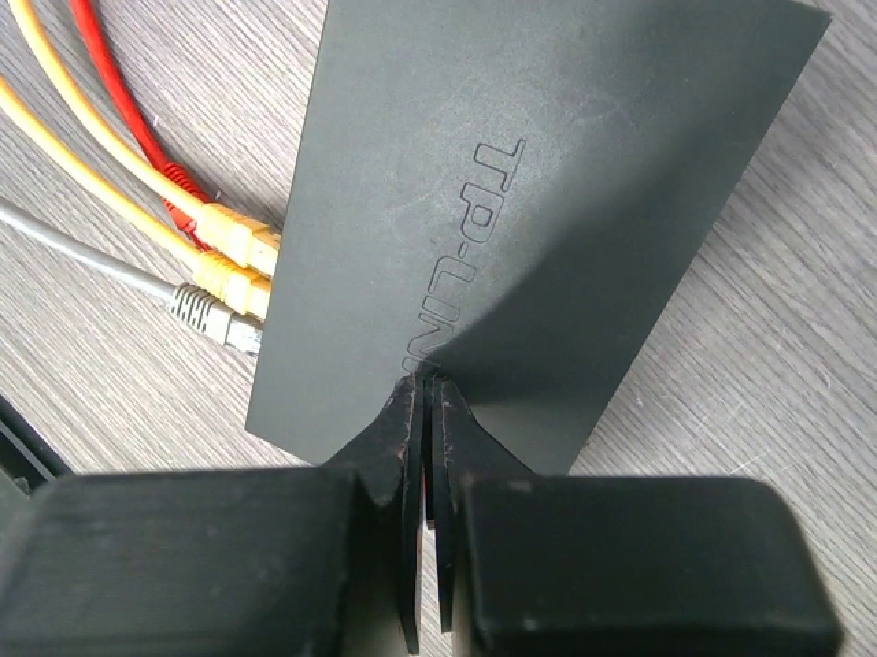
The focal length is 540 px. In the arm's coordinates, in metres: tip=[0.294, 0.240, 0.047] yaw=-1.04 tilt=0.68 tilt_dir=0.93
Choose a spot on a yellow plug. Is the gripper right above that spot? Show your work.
Yellow plug: pixel (229, 232)
Spot straight below the gripper: (461, 358)
Error right in the picture ≈ -0.068 m
Error up in the picture ≈ 0.041 m
Picture right, in the arm's axes = (cos(yaw), sin(yaw)) = (cos(-1.04), sin(-1.04)) = (0.506, -0.862)
Picture up, in the arm's axes = (-sin(yaw), cos(yaw)) = (0.862, 0.506)
Move = error right × picture right + error up × picture up = -0.068 × (0.506, -0.862) + 0.041 × (0.862, 0.506) = (0.001, 0.079) m
Goal = tip + move = (0.294, 0.240) + (0.001, 0.079) = (0.295, 0.319) m
Length of the move = √(0.001² + 0.079²) = 0.079 m
Lined up (within 0.02 m)? 0.079 ≥ 0.02, so no
